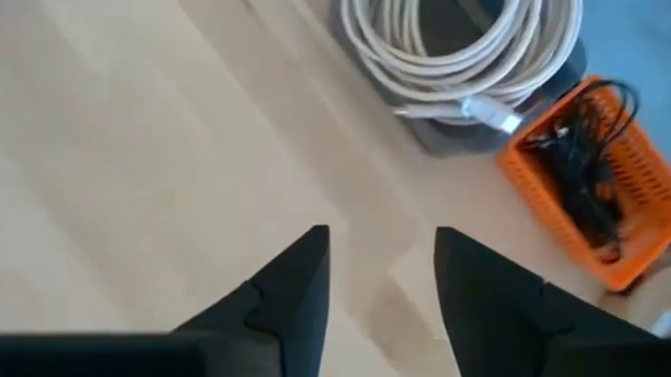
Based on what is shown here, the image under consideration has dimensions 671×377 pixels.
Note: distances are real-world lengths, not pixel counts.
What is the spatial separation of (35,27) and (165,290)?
248 millimetres

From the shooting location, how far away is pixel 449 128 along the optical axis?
40.3 centimetres

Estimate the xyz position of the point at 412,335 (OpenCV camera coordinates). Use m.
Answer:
(0.068, 0.129, 0.386)

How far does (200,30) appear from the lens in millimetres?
386

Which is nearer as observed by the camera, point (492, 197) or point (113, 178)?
point (113, 178)

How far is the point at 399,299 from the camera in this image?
15.26 inches

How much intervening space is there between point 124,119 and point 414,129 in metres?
0.25

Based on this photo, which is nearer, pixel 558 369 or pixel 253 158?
pixel 558 369

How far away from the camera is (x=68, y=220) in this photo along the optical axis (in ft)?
1.18

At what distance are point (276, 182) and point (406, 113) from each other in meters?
0.13

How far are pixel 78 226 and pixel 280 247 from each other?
6.45 inches

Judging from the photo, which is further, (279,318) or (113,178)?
(113,178)

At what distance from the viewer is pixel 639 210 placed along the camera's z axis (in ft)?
1.33

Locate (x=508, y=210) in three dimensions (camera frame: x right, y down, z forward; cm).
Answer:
(16.3, 2.1, 40.8)

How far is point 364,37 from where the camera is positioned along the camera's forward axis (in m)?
0.35

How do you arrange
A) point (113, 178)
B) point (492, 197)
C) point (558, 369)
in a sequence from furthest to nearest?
point (492, 197) > point (113, 178) > point (558, 369)

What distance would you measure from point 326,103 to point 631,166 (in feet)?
0.94

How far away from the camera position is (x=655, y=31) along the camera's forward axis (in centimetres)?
142.7

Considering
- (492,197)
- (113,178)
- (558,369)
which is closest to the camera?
(558,369)

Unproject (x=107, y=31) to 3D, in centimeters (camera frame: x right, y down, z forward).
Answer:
(-19.8, -13.6, 37.5)

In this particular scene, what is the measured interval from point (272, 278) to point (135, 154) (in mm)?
336

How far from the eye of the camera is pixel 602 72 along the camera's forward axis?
1388 mm

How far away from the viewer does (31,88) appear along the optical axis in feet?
1.19
